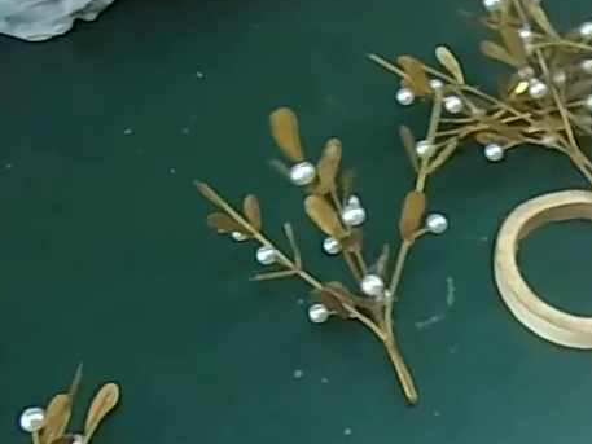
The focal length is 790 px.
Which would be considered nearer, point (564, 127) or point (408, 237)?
point (408, 237)

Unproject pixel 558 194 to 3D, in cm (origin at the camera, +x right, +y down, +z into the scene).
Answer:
(15.9, -1.7, 47.3)

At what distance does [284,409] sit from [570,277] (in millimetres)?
184

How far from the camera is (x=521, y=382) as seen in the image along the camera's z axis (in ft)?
1.412

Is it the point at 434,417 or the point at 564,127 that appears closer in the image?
the point at 434,417

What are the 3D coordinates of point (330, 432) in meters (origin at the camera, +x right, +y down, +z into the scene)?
(0.019, 0.109, 0.426)

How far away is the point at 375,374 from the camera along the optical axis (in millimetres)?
435

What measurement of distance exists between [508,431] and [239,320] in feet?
0.523

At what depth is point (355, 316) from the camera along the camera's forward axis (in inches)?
17.07

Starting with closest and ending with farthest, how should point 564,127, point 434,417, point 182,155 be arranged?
point 434,417 → point 564,127 → point 182,155

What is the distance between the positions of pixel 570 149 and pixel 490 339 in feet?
0.421

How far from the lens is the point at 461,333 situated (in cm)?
45.0

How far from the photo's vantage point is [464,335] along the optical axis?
0.448 meters

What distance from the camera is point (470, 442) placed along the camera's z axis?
0.413m

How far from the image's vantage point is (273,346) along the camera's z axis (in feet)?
1.488

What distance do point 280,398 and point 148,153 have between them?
0.669ft

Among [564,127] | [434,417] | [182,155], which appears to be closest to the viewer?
[434,417]

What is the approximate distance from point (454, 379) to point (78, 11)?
40.5 centimetres

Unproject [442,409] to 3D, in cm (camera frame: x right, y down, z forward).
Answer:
(7.7, 9.7, 42.3)

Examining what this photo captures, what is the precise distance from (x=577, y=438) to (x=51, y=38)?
1.566 feet

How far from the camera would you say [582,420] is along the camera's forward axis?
0.416 metres

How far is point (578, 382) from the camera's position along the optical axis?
0.427 meters

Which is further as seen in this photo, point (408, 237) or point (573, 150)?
point (573, 150)
